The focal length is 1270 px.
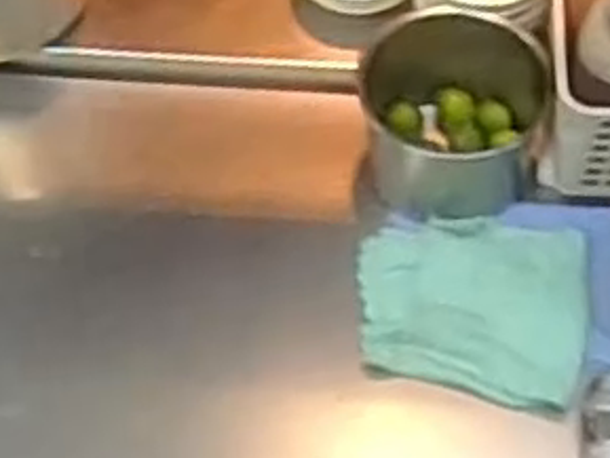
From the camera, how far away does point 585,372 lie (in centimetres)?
75.1

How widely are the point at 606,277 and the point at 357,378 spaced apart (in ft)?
0.562

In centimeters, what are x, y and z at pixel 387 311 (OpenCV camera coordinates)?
(5.0, 5.0, 77.6)

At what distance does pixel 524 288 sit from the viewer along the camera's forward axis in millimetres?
776

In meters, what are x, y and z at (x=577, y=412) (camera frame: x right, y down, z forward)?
(0.161, 0.109, 0.740)

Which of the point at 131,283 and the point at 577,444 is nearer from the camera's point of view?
the point at 577,444

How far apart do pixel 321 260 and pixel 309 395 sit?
101mm

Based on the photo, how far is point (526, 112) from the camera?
81.4 centimetres

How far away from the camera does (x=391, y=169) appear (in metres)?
0.813

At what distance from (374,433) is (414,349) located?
57 mm

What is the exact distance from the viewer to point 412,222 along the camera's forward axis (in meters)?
0.802

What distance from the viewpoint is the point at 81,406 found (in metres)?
0.777

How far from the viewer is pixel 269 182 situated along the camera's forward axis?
2.821 ft

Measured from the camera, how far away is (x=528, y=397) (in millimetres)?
748

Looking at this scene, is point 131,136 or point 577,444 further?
point 131,136

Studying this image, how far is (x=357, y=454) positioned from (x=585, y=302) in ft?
0.557

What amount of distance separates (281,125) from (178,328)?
0.153 m

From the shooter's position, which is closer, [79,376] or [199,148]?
[79,376]

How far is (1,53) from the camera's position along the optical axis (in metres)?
0.878

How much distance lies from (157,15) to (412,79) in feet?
0.655

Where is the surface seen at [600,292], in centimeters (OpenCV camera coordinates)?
(18.6, 3.9, 78.8)
